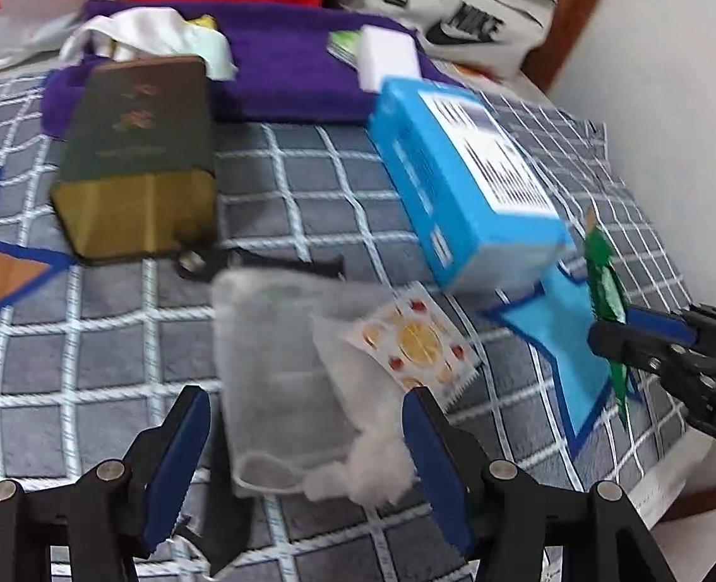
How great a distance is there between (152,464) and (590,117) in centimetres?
80.2

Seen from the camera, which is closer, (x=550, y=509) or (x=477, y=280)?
(x=550, y=509)

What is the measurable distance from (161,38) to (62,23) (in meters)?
0.147

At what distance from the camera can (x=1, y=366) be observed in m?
0.124

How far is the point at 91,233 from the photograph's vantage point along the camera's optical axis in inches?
6.07

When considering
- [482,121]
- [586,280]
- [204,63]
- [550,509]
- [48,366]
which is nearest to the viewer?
[550,509]

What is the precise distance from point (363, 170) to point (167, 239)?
0.149 m

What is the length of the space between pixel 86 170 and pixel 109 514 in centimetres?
14.0

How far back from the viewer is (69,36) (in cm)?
24.7

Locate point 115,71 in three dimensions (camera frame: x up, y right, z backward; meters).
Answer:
(0.134, -0.140, -0.171)

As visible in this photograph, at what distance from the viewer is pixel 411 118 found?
0.232m

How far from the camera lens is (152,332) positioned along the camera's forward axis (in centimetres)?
16.4

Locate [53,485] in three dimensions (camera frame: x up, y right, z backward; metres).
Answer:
(-0.084, -0.126, -0.111)

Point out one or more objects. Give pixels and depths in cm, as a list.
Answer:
- fruit-print packet (414, 342): 19.3 cm
- purple towel (288, 63): 32.8 cm
- white sponge (386, 55): 29.6 cm
- grey checked cloth (60, 361): 13.9 cm
- Nike bag (453, 14): 39.5 cm
- dark green tin box (140, 160): 14.0 cm

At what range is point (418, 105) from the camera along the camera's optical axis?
23.8cm

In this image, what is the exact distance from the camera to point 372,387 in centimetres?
18.5

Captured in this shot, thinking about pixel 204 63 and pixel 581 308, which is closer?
pixel 204 63

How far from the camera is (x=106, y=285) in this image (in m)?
0.167
